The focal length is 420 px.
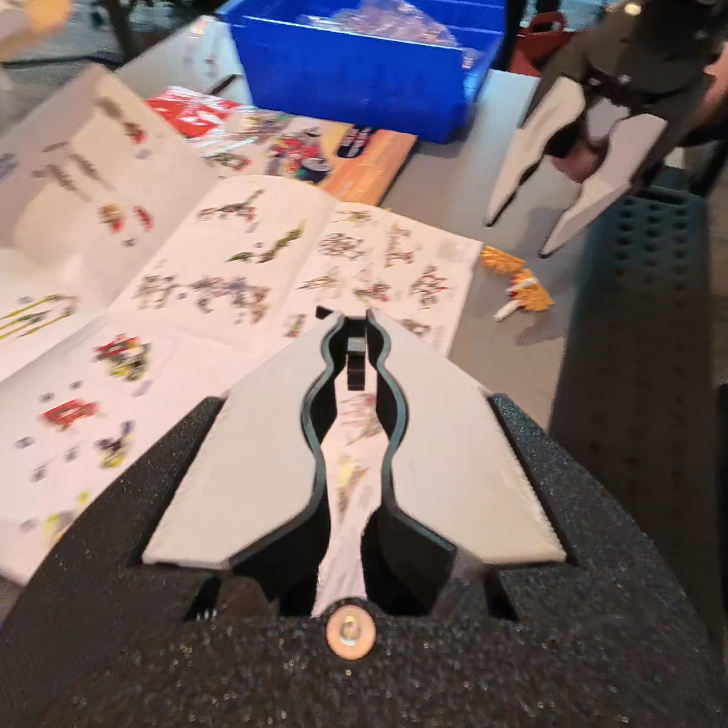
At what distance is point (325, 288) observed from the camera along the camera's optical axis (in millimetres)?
365

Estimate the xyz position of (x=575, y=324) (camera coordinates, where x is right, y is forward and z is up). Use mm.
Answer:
(172, 348, 34)

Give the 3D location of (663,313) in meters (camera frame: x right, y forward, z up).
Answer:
(0.236, 0.338, 0.042)

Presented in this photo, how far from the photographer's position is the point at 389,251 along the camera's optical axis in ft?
1.277

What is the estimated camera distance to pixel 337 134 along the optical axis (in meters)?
0.494

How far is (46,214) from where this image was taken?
1.153 feet

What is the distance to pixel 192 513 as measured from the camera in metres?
0.070

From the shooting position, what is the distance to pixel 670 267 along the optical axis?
0.365 metres

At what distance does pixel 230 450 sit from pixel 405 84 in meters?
0.499

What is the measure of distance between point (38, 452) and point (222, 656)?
304 millimetres

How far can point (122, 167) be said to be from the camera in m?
0.387

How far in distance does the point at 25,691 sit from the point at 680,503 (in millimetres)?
312

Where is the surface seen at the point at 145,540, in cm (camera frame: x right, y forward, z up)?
(-3.4, 6.6, -2.7)

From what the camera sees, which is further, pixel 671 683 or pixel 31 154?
pixel 31 154

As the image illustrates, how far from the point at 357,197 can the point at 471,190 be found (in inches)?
4.97

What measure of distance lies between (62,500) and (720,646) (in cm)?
37.9

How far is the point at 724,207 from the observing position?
5.127ft

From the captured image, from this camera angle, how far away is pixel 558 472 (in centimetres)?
7.8

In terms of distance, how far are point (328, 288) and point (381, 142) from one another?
0.225 meters
